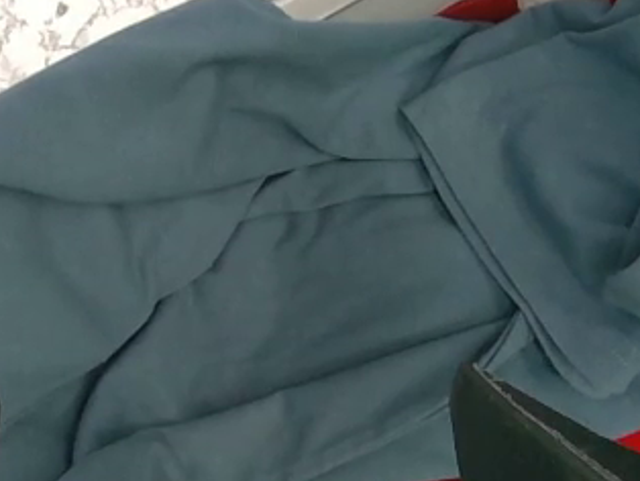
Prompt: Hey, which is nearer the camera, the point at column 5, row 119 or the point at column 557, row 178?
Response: The point at column 5, row 119

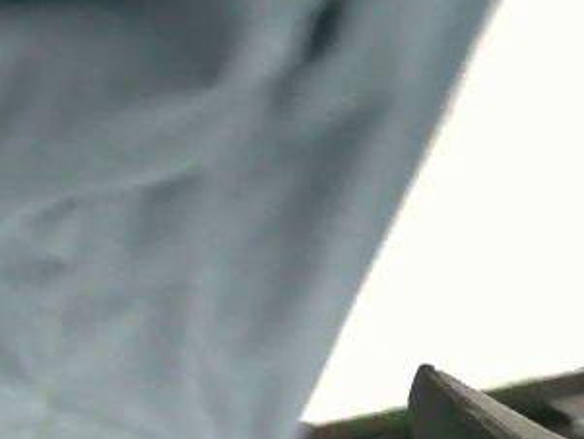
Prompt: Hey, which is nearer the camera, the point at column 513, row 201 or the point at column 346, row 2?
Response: The point at column 346, row 2

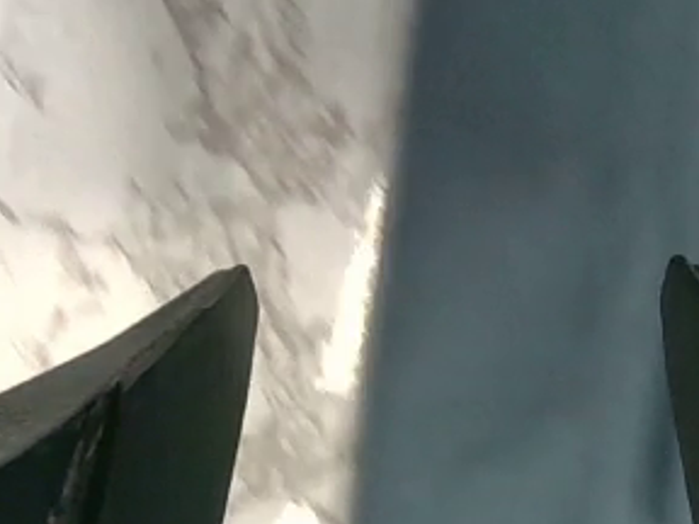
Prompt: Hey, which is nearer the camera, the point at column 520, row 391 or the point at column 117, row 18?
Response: The point at column 117, row 18

